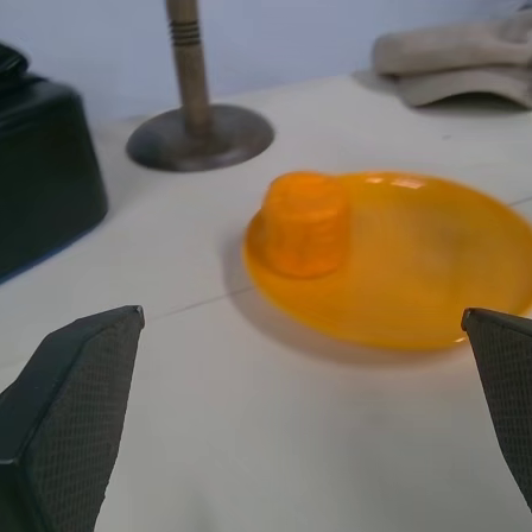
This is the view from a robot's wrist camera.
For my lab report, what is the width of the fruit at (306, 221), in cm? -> approx. 6 cm
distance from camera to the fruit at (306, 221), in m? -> approx. 0.28 m
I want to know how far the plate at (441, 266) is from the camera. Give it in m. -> approx. 0.31 m
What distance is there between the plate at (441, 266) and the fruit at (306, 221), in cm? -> approx. 10 cm
